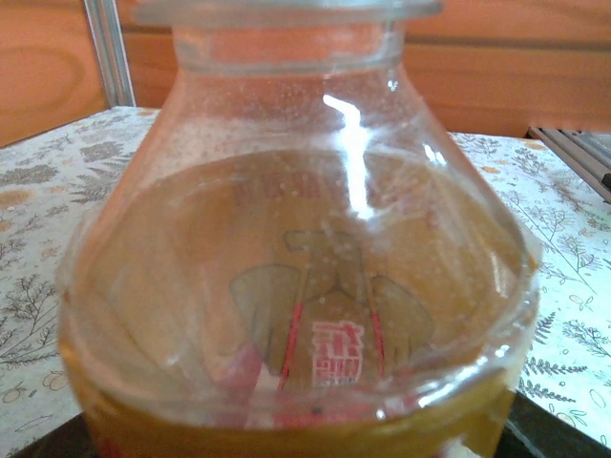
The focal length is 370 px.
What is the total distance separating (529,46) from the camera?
1.795 ft

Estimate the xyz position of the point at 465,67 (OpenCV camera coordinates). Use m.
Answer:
(0.246, -0.249, 0.572)

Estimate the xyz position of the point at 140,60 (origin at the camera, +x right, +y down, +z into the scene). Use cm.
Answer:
(-30.1, -30.5, 67.2)

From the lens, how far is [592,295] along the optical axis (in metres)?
0.254

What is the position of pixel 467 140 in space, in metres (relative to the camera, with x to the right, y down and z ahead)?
(0.235, -0.128, 0.542)

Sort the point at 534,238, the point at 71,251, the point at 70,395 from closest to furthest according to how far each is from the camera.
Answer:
the point at 70,395 → the point at 71,251 → the point at 534,238

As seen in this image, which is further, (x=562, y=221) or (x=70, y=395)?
(x=562, y=221)

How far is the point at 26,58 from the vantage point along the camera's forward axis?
53.5 cm

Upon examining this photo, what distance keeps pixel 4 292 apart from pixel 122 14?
58.4cm

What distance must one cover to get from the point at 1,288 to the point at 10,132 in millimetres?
399

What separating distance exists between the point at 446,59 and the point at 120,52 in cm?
56.1

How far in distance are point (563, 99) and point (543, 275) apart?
0.448 metres

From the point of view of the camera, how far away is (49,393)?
0.593ft

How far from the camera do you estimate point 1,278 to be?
0.254 m

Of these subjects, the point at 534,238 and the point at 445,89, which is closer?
the point at 534,238

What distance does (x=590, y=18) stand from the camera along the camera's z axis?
52.0 centimetres

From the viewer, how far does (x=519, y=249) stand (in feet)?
1.004

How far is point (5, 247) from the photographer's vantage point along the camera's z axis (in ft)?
0.936

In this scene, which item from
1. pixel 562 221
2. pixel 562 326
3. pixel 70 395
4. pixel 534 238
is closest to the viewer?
pixel 70 395

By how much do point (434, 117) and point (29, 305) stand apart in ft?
1.789

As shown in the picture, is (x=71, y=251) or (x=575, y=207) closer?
(x=71, y=251)

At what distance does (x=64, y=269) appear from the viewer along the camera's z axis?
25.8 cm

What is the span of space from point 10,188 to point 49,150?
11.5 cm
